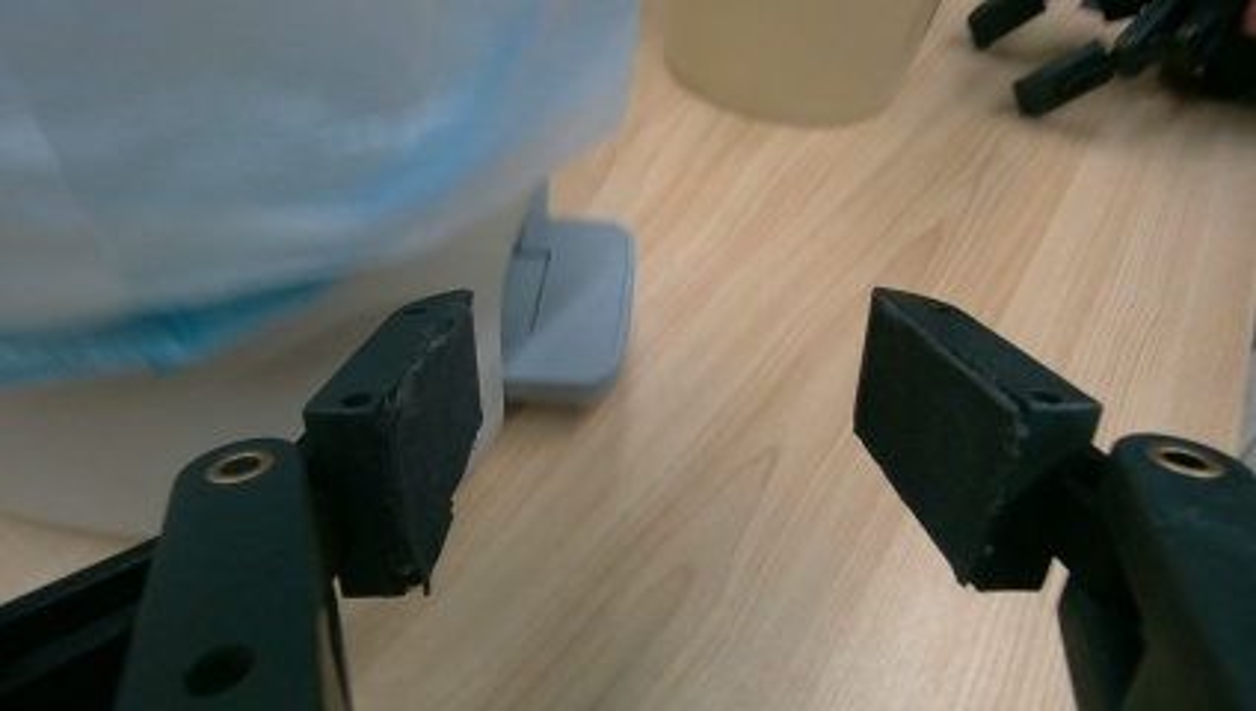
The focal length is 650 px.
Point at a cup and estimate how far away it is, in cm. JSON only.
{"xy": [792, 60], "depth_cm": 29.8}
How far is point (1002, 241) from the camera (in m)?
0.279
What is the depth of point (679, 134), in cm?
31.4
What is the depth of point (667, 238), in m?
0.267
